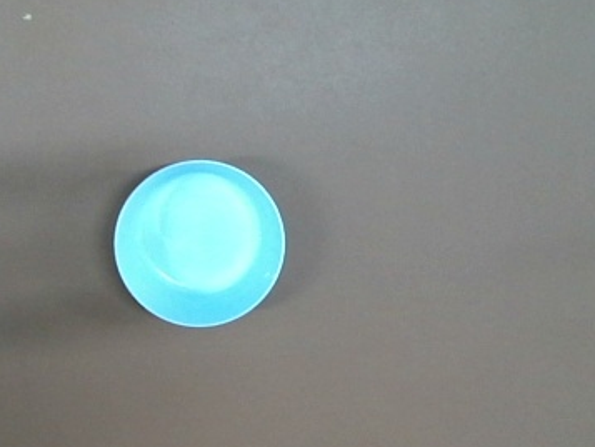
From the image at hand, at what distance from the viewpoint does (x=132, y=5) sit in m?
0.457

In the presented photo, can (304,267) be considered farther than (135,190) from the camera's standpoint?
Yes

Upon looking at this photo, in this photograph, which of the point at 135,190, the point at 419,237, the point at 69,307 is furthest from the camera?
the point at 419,237

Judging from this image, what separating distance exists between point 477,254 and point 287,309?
159 mm

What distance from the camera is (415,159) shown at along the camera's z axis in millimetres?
512

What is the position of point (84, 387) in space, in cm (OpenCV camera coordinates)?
(-17.4, 13.3, 50.1)

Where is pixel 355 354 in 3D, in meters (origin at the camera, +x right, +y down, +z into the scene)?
(0.048, 0.109, 0.535)

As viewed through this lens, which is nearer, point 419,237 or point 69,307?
point 69,307

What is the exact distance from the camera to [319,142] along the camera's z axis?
0.498 metres

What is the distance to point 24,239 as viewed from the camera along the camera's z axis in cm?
47.2

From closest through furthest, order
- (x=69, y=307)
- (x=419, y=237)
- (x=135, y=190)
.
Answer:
(x=135, y=190) < (x=69, y=307) < (x=419, y=237)

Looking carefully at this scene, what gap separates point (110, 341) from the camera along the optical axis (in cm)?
49.8

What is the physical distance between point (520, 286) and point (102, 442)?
14.59 inches

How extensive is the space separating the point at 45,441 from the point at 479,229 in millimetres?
394

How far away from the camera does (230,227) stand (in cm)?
49.3

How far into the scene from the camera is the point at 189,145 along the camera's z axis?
1.581 feet

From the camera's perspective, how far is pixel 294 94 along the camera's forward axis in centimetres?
48.8

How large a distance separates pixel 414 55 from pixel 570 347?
0.280 m

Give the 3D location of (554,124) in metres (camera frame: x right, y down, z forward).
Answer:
(0.195, -0.074, 0.525)

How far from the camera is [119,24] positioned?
1.502 ft

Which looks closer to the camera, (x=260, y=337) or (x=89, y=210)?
(x=89, y=210)

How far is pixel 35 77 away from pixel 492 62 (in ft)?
1.096

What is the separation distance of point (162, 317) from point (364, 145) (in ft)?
0.653
